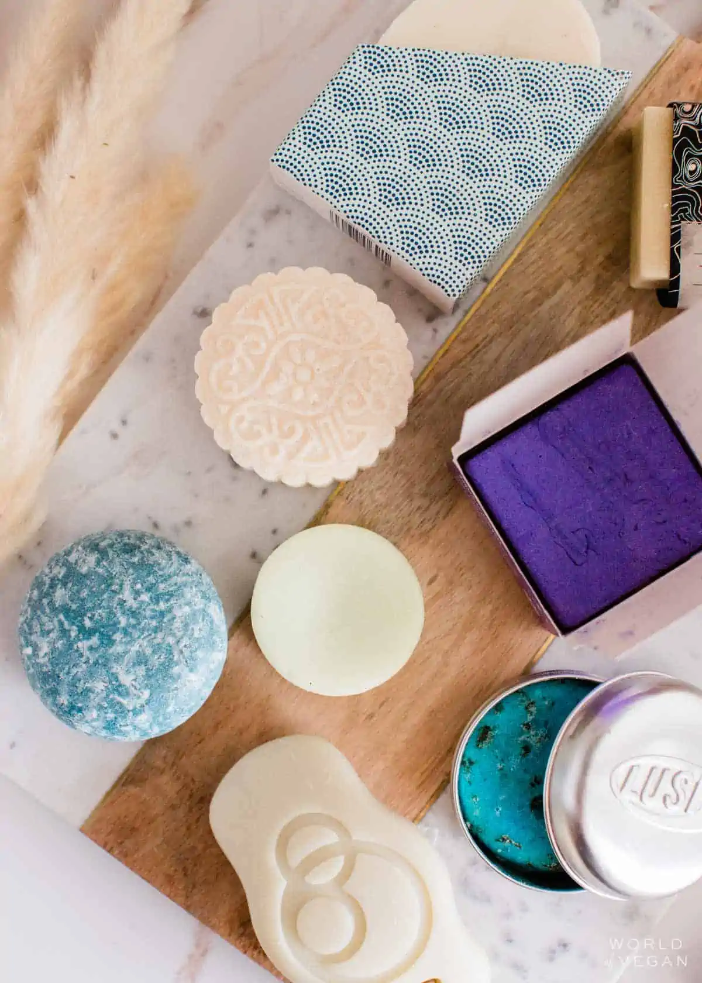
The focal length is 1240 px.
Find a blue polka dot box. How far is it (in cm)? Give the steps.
Position in the image: (440, 153)
Endpoints: (286, 189), (622, 95)
Size in the image = sqrt((622 - 286)**2 + (189 - 95)**2) = 349 px
Physical size ~ 12.2 cm
Distance = focal length * physical size / size in the image = 1240 * 12.2 / 349 = 43.3 cm
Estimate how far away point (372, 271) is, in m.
0.46
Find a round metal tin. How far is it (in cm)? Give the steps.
Position in the image: (465, 737)
Endpoints: (510, 686), (512, 881)
Size in the image = sqrt((512 - 510)**2 + (881 - 686)**2) = 195 px
Physical size ~ 6.9 cm
Distance = focal length * physical size / size in the image = 1240 * 6.9 / 195 = 43.9 cm
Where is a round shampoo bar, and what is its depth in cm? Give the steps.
Position in the image: (305, 375)
Endpoints: (254, 281), (354, 474)
Size in the image = sqrt((354 - 254)**2 + (474 - 281)**2) = 217 px
Physical size ~ 7.6 cm
Distance = focal length * physical size / size in the image = 1240 * 7.6 / 217 = 43.4 cm
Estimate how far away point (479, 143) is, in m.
0.43
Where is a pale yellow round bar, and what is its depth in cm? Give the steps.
Position in the image: (337, 609)
Endpoints: (257, 584), (420, 635)
Size in the image = sqrt((420 - 257)**2 + (635 - 584)**2) = 171 px
Physical size ~ 5.9 cm
Distance = focal length * physical size / size in the image = 1240 * 5.9 / 171 = 42.8 cm
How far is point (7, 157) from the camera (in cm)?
44.3
